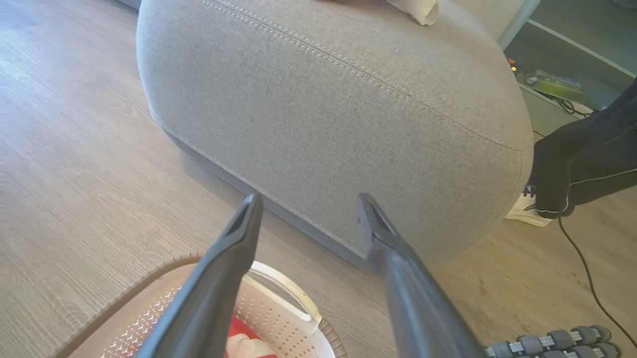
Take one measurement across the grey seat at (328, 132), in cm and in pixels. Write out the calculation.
Real size ≈ 54.3 cm
Edge pixels: (165, 132), (532, 132)
Size in the image = 532 - 165 = 367 px
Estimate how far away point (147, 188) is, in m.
0.472
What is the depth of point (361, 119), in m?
0.262
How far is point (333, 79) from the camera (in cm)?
26.0
